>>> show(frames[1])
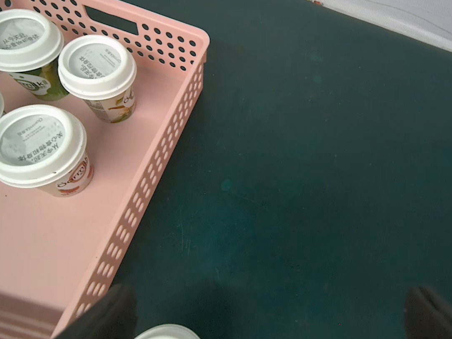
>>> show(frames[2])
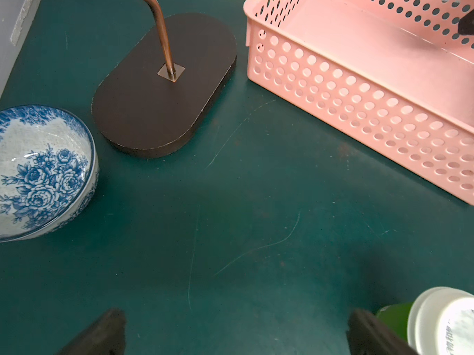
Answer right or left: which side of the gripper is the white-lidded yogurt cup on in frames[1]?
left

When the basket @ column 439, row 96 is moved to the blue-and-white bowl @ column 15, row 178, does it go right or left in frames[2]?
left

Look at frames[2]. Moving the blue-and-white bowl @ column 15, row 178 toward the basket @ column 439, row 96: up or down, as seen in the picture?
up

